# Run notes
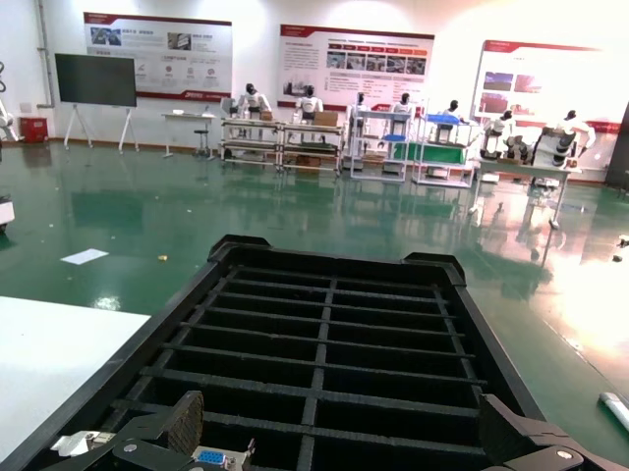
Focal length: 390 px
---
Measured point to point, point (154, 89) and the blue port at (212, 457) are 24 ft apart.
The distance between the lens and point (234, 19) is 20 ft.
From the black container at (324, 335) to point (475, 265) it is 10 ft.
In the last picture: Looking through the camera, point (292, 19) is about 19 ft away.
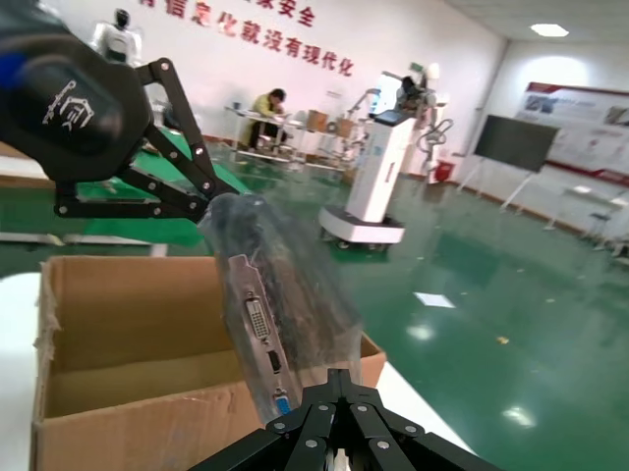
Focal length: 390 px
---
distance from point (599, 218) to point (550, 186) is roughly 3 ft
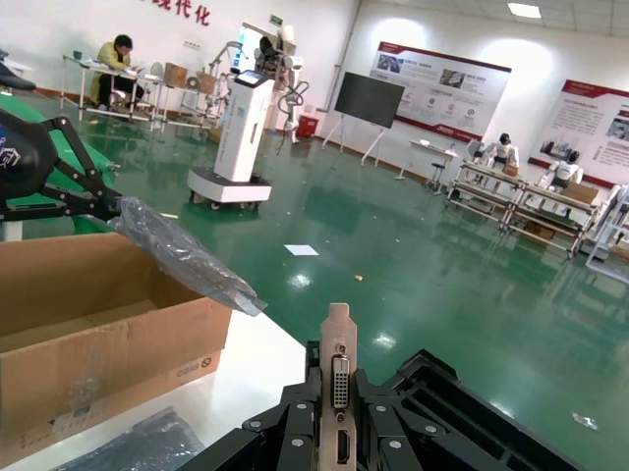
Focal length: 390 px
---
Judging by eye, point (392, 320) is 8 ft from the camera.
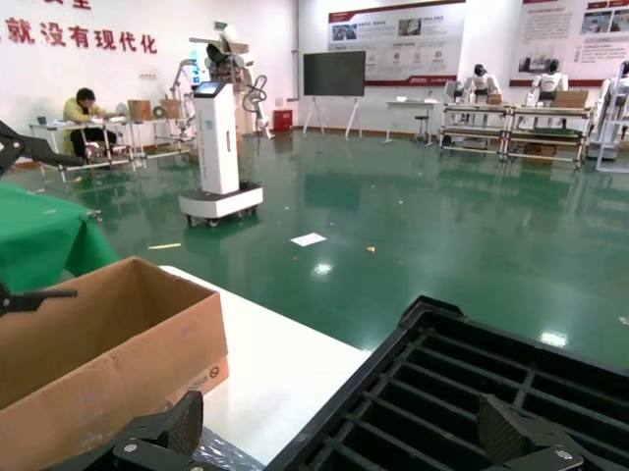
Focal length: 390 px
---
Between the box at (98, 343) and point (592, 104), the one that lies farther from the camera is point (592, 104).
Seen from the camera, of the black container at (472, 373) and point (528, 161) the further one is point (528, 161).
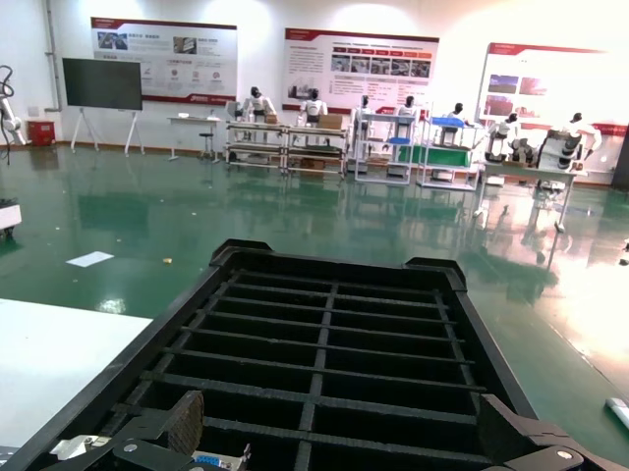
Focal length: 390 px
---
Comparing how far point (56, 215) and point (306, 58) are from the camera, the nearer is point (56, 215).
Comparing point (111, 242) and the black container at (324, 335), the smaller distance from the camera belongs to the black container at (324, 335).
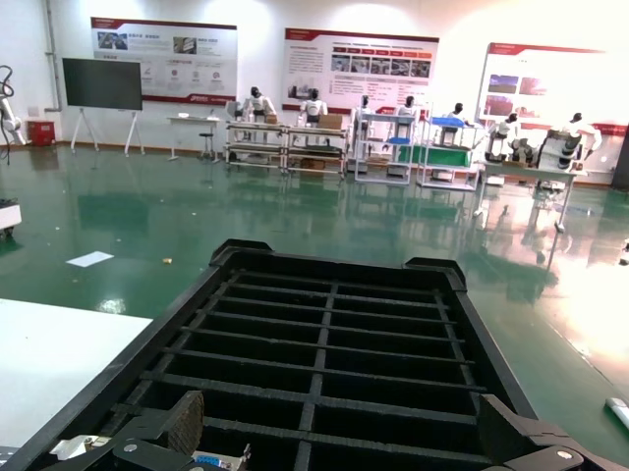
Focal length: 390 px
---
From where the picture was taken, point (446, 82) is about 19 ft away.
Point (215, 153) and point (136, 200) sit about 8 ft from each other.
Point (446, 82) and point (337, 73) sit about 5 ft from each other.
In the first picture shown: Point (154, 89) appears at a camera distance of 21 ft.
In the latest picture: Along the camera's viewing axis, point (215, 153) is 21 ft out.
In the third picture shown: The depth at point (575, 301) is 13 ft.
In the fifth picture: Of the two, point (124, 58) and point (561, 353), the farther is point (124, 58).
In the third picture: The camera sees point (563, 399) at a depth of 7 ft.
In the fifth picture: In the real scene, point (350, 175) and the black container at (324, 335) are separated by 19 ft, point to point.
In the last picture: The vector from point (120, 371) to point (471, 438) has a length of 1 ft.
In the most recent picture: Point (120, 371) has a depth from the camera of 1 ft.
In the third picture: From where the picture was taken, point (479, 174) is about 20 ft away.
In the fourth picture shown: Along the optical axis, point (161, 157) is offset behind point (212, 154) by 9 ft.
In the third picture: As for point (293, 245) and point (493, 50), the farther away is point (493, 50).
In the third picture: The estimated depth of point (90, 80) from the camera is 17 ft.
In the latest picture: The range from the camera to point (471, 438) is 1 ft.
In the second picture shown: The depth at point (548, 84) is 21 ft.
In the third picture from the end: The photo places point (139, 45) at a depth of 20 ft.
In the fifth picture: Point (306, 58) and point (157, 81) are 8 ft apart.
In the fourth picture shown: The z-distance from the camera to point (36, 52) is 17 ft.
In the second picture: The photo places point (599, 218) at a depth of 18 ft.
